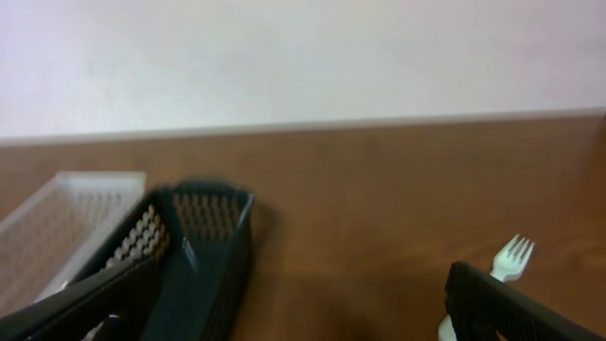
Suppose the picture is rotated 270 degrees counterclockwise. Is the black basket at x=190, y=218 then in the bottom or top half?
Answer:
top
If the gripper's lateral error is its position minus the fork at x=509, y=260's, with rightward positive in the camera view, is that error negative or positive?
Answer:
negative
